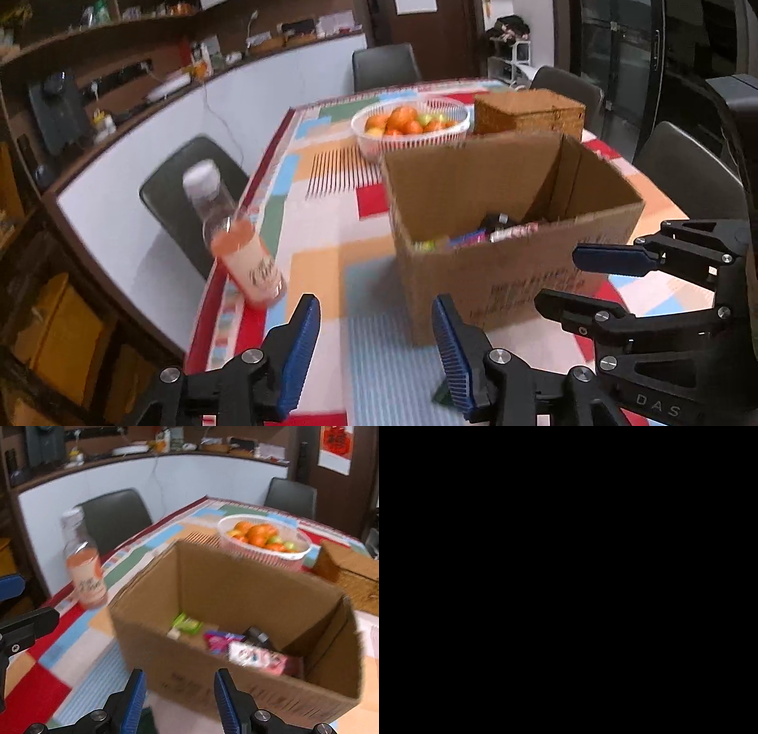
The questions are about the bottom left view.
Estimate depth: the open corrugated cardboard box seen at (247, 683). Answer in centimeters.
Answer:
Close to 14.5 cm.
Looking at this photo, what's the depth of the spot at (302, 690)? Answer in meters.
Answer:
0.121 m.
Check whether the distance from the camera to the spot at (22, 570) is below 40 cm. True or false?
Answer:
false
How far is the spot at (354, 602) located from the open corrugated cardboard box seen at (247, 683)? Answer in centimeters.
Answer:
That's roughly 44.1 cm.
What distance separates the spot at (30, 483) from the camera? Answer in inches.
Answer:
26.5 in or so.
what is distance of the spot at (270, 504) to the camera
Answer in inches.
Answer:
58.1 in, roughly.
